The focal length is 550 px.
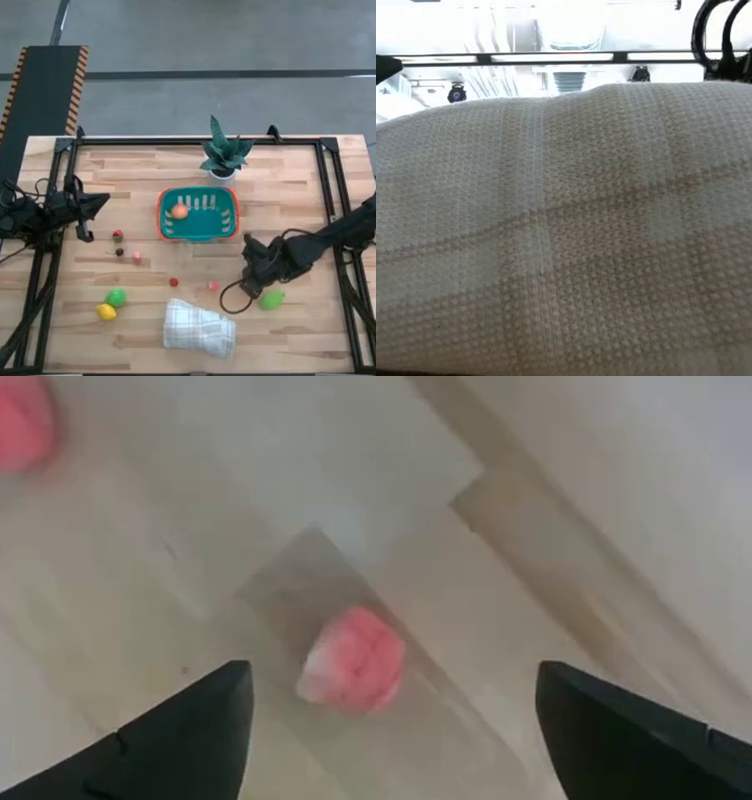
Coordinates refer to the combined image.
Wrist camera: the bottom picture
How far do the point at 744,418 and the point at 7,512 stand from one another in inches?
7.55

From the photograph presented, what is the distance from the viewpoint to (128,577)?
0.141m

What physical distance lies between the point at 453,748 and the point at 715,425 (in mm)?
114

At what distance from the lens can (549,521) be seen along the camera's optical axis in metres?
0.149

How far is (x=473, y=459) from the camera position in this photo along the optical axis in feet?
0.469

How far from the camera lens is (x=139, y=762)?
0.214ft

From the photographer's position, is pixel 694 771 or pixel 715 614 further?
pixel 715 614

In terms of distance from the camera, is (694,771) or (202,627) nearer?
(694,771)

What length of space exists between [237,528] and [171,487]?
0.063 feet

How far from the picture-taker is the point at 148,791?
6.3 cm

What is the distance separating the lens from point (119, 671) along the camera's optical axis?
5.80 inches

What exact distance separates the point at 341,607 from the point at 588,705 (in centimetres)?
7.7

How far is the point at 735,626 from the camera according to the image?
0.528ft

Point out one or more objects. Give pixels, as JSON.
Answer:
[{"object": "little berry", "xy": [353, 659]}]

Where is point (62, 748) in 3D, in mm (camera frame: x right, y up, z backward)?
(-90, -46, -150)

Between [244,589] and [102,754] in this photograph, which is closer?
[102,754]

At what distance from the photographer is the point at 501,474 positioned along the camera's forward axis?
0.144 metres

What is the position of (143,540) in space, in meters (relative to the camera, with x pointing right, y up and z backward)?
(-0.061, 0.012, -0.139)
